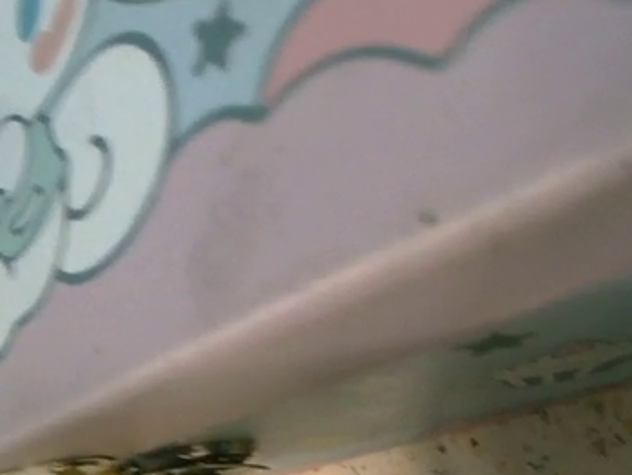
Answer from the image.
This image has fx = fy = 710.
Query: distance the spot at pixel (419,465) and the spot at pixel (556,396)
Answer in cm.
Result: approx. 3.3 cm
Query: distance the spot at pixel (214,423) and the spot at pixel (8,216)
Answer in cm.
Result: approx. 2.9 cm
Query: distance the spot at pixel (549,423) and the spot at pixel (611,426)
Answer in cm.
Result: approx. 0.9 cm
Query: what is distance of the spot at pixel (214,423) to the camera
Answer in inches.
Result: approx. 2.7 in
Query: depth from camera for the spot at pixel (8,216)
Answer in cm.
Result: approx. 7.2 cm
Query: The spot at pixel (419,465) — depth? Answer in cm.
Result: approx. 11.8 cm
